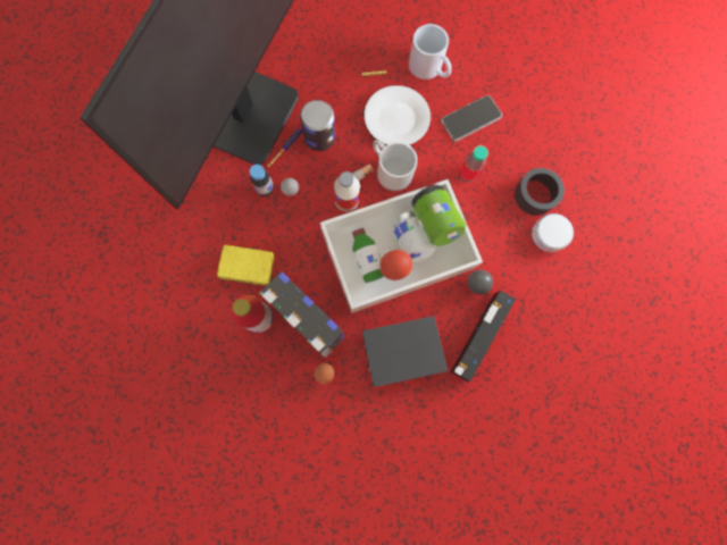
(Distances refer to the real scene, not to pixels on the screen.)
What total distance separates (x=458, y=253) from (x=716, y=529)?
0.80 metres

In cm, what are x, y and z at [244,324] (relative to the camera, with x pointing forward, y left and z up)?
(93.1, 22.8, -9.9)

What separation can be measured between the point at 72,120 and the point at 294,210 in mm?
580

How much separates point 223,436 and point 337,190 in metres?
0.58

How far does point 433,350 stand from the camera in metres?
1.04

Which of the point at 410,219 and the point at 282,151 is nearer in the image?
the point at 410,219

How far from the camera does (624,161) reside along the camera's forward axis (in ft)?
3.89

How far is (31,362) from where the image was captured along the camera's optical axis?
1045mm

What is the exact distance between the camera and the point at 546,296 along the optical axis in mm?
1113

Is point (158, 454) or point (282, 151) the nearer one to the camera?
point (158, 454)

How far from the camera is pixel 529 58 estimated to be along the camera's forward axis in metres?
1.24

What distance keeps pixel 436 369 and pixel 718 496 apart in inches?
26.15

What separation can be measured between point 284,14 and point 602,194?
860 mm

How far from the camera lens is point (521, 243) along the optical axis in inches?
44.74

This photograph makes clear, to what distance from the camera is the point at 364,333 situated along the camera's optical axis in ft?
3.43

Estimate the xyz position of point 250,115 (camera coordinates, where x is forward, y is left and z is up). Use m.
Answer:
(1.167, 0.273, 0.379)

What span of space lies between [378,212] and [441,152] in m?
0.23

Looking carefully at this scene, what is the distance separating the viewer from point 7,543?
0.97 m

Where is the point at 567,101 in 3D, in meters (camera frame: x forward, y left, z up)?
(1.214, -0.512, 0.429)

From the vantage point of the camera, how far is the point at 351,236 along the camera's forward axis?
1.12 m
